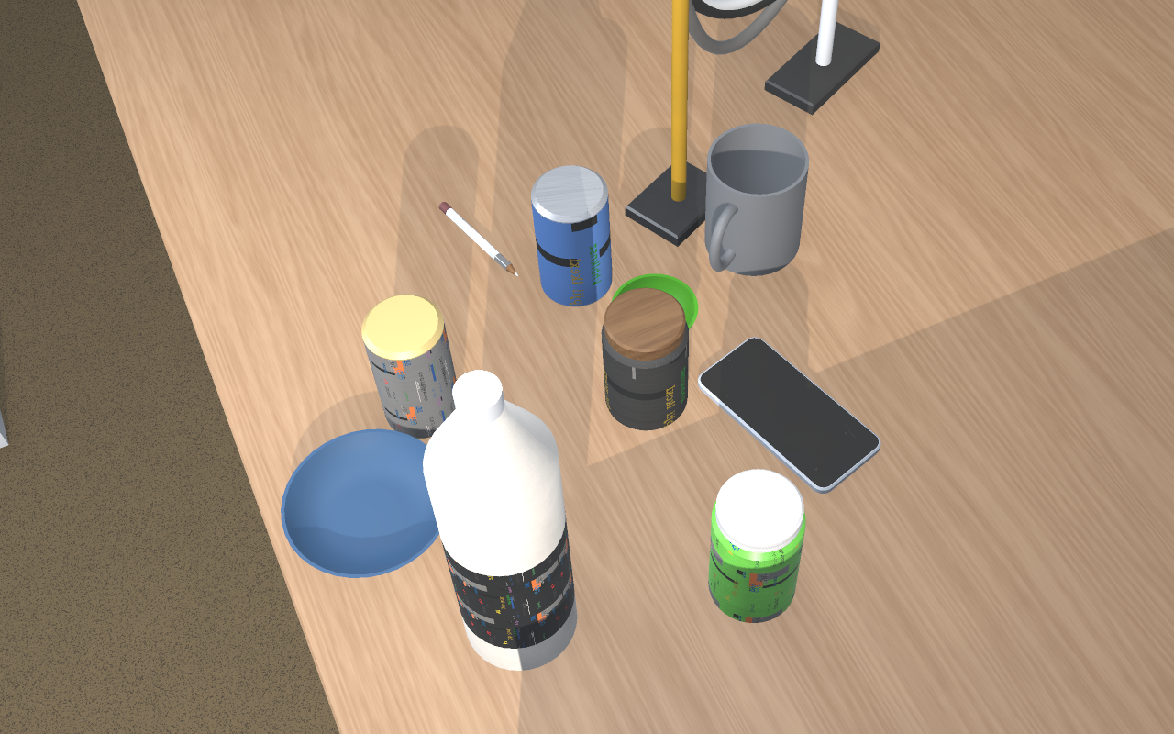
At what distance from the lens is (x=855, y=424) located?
46.34 inches

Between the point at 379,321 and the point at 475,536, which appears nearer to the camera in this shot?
the point at 475,536

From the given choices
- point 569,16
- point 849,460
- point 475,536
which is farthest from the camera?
point 569,16

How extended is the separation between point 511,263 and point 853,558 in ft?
1.374

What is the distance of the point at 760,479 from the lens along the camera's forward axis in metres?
1.012

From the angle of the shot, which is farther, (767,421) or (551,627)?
(767,421)

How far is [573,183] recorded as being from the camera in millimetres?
1198

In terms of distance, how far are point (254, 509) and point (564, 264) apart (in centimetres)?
106.3

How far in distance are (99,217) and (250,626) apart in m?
0.882

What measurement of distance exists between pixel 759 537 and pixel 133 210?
181.3 centimetres

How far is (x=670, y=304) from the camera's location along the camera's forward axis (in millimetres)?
1125

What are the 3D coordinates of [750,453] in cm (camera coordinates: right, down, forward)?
(13.7, 7.2, 117.5)

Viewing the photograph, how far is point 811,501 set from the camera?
1.145m

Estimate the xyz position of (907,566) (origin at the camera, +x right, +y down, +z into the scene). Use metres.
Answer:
(0.253, 0.157, 1.107)

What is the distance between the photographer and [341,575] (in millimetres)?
1098

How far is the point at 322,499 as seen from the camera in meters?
1.161

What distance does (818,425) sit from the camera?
117.8 centimetres

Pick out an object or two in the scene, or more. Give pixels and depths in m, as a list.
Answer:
- phone [789, 415]: 1.186 m
- jar [756, 545]: 0.984 m
